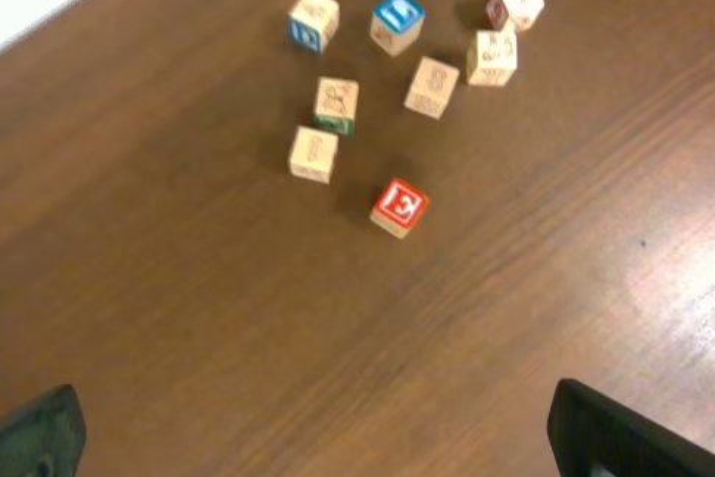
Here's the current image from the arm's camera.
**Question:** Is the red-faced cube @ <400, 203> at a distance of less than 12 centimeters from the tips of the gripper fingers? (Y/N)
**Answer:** N.

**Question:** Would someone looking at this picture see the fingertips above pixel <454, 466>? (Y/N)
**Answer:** Y.

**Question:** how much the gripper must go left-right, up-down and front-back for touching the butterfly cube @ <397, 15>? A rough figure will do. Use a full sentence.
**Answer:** Go 6 centimeters to the right, 7 centimeters up and 35 centimeters forward.

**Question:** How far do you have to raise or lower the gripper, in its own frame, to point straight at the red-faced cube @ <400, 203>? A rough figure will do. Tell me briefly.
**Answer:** It's 6 centimeters down in the gripper's frame.

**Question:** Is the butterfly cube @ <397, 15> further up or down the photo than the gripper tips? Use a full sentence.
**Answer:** In the photo, the butterfly cube @ <397, 15> appears further up.

